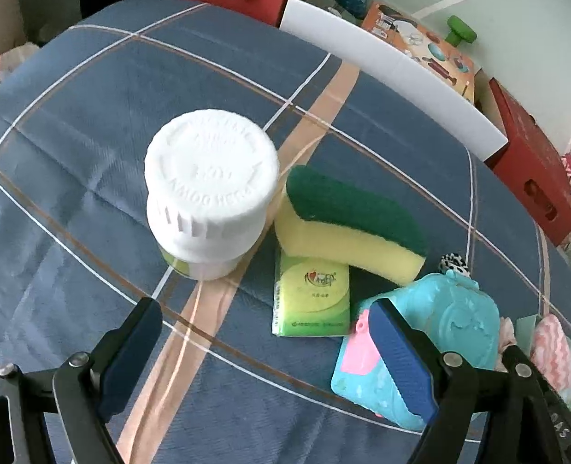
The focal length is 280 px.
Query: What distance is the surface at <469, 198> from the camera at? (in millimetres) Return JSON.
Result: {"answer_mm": 291}
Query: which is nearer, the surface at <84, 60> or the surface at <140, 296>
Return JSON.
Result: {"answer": "surface at <140, 296>"}
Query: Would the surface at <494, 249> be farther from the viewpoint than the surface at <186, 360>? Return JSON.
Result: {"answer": true}
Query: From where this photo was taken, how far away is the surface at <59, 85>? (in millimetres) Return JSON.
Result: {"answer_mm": 181}
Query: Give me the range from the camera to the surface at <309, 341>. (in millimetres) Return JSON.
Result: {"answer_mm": 180}
